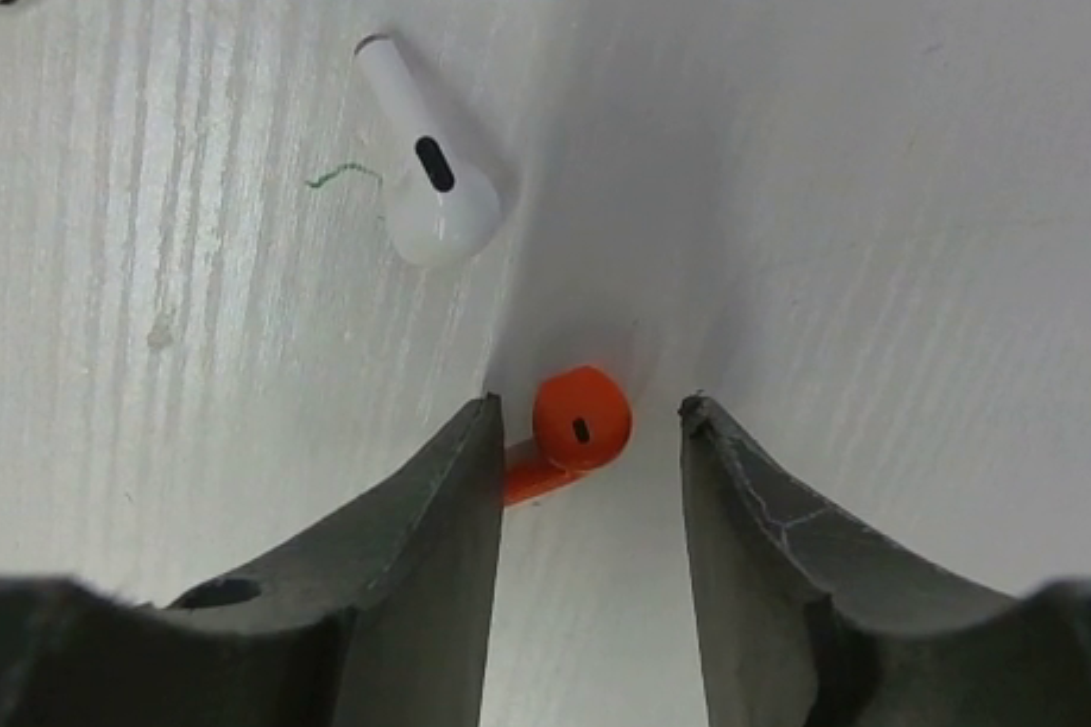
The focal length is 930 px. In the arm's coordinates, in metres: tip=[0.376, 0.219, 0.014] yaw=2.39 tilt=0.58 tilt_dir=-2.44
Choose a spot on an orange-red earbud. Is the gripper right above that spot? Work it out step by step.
Orange-red earbud: pixel (581, 419)
Spot straight below the gripper: (592, 414)
Offset right in the picture ≈ -0.002 m
Offset up in the picture ≈ -0.001 m
Picture right, in the arm's axes = (cos(yaw), sin(yaw)) = (cos(2.39), sin(2.39)) = (-0.731, 0.683)
Picture up, in the arm's axes = (-sin(yaw), cos(yaw)) = (-0.683, -0.731)
Move = offset right · picture right + offset up · picture up = -0.002 · (-0.731, 0.683) + (-0.001) · (-0.683, -0.731) = (0.002, -0.001) m
Target = tip + move = (0.376, 0.219) + (0.002, -0.001) = (0.378, 0.218) m
Length of the move = √(0.002² + (-0.001)²) = 0.002 m
Lined up (within 0.02 m)? 0.002 < 0.02, so yes
